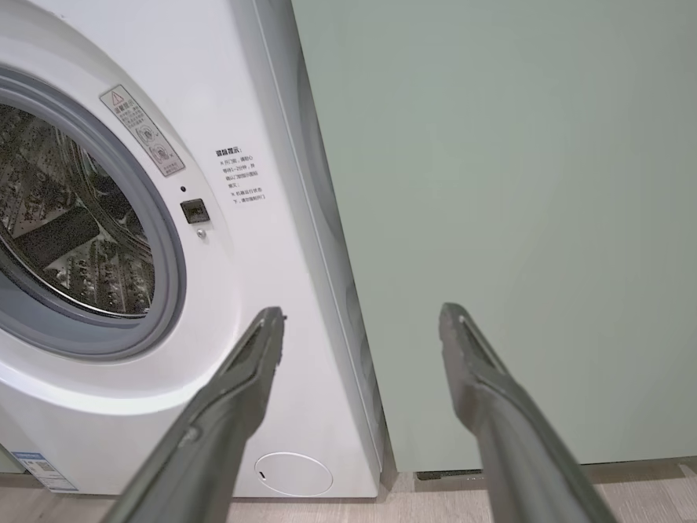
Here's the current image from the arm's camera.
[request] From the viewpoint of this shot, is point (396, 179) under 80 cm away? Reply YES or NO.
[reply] YES
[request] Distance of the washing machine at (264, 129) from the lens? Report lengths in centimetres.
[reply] 30.3 cm
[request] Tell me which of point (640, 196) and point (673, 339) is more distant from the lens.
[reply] point (673, 339)
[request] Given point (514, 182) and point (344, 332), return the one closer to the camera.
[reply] point (514, 182)
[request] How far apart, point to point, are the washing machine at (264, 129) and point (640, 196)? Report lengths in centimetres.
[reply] 31.5 cm
